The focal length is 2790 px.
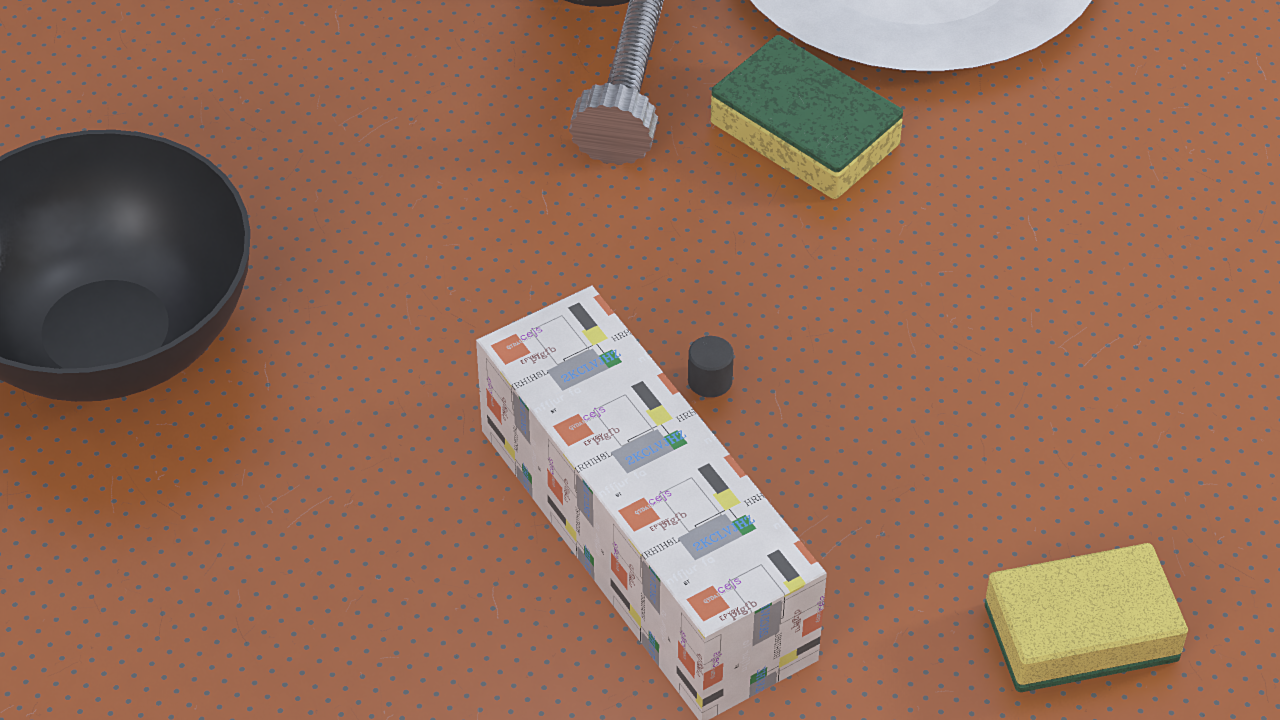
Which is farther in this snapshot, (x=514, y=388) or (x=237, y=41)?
(x=237, y=41)

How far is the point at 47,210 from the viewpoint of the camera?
60.31 inches

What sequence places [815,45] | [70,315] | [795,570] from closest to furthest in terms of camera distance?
[795,570], [70,315], [815,45]

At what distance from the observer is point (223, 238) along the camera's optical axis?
1511 mm

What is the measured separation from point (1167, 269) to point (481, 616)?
1.440 feet

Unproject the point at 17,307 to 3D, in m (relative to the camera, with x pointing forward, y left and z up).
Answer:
(1.517, 0.338, 0.029)

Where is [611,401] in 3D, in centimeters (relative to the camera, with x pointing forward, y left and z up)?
(139.1, 1.4, -2.1)

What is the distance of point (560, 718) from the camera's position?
1.364m

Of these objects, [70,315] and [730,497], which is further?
[70,315]

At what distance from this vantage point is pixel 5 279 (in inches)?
59.78

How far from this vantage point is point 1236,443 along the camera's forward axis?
1473 mm

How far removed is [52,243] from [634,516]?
1.304 ft

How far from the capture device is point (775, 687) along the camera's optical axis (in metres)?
1.375

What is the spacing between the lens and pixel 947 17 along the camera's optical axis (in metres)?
1.671

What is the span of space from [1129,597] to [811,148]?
33.7 centimetres

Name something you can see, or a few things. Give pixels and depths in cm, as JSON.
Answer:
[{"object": "sponge", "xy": [806, 116], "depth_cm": 158.4}, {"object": "box", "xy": [650, 503], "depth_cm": 135.1}]

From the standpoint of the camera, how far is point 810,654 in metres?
1.375

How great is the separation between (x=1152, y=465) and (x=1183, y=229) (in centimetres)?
17.0
